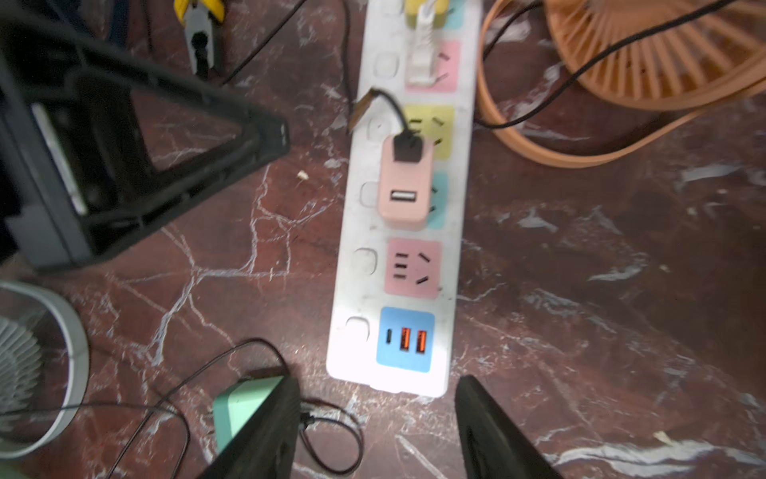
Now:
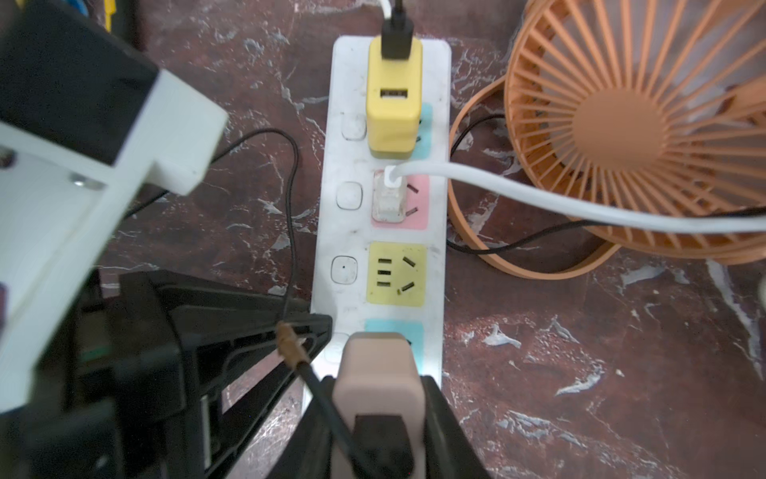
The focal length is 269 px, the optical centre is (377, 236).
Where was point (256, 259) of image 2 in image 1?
[316, 136]
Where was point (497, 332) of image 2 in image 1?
[533, 215]
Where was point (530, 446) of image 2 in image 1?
[555, 323]
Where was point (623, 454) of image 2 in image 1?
[656, 345]
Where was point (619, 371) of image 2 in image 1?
[664, 267]
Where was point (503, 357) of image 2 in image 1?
[536, 239]
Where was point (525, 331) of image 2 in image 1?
[562, 218]
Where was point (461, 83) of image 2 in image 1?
out of view
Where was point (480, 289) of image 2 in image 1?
[520, 175]
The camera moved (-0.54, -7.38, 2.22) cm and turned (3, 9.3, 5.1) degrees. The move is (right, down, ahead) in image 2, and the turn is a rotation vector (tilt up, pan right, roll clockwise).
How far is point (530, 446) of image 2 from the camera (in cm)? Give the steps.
Same point in image 1: (555, 323)
Lens distortion: small, but non-square pixels can throw off triangulation
Depth ≈ 17.9 cm
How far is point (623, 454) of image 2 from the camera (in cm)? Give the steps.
Same point in image 1: (656, 345)
Lens distortion: small, but non-square pixels can throw off triangulation
Depth ≈ 18.0 cm
